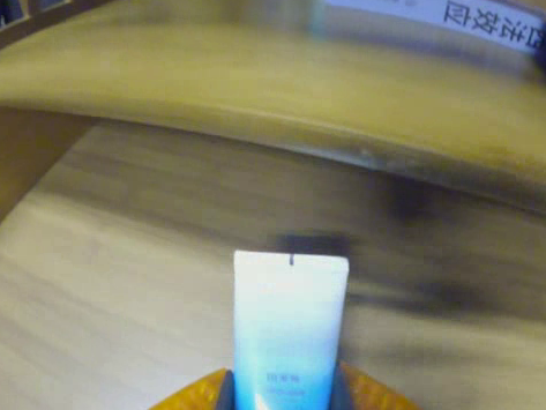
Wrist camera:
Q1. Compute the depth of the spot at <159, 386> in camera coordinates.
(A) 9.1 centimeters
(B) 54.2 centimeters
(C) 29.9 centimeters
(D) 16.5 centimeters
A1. D

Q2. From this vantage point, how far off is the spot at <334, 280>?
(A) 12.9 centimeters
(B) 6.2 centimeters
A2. A

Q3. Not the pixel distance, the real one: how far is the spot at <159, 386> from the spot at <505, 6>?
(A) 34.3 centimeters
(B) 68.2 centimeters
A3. A

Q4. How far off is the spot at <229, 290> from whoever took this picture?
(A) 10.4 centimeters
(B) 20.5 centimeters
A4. B

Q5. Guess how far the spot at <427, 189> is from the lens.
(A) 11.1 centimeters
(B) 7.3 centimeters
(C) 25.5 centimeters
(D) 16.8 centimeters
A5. C

